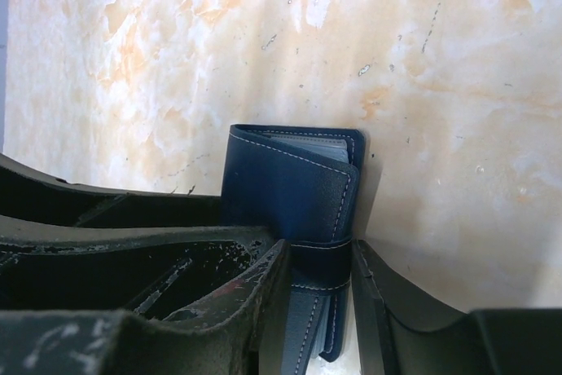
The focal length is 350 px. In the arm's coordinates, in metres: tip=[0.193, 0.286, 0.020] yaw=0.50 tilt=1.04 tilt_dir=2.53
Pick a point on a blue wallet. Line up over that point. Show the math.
Blue wallet: at (292, 166)
Where the gripper would land: (323, 246)
Gap right in the picture: about -0.010 m
Gap up in the picture: about 0.033 m
Picture right, in the arm's axes = (cos(yaw), sin(yaw)) = (cos(0.50), sin(0.50)) = (0.878, 0.479)
Picture up, in the arm's axes = (-sin(yaw), cos(yaw)) = (-0.479, 0.878)
Move = gap right * picture right + gap up * picture up = -0.010 * (0.878, 0.479) + 0.033 * (-0.479, 0.878) = (-0.025, 0.024) m
New position = tip + move = (0.193, 0.286) + (-0.025, 0.024) = (0.168, 0.310) m
Distance to move = sqrt((-0.025)^2 + 0.024^2) = 0.035 m
Lined up to begin with (within 0.02 m)? 0.035 >= 0.02, so no
